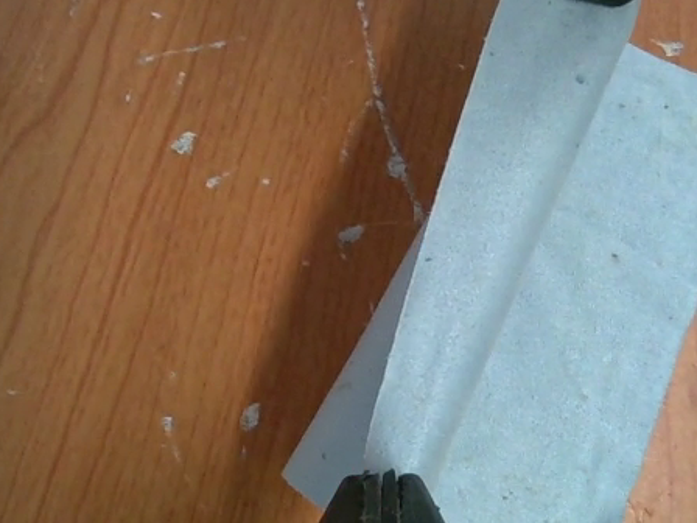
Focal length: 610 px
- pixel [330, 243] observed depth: 14.7 centimetres.
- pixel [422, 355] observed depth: 10.3 centimetres.
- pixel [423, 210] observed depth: 15.1 centimetres.
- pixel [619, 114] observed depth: 15.9 centimetres.
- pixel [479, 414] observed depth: 13.7 centimetres.
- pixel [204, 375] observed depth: 13.8 centimetres.
